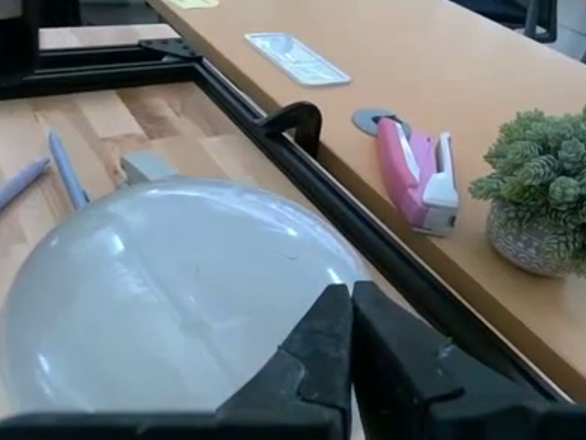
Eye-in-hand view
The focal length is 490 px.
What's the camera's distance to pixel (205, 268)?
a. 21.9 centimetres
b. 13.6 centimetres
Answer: b
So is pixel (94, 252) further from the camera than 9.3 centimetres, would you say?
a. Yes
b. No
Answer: a
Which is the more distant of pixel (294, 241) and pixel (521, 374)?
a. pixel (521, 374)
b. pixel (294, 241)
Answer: a
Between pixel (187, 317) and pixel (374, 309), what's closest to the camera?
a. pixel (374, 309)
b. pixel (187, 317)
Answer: a
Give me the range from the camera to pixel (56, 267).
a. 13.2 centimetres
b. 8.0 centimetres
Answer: a
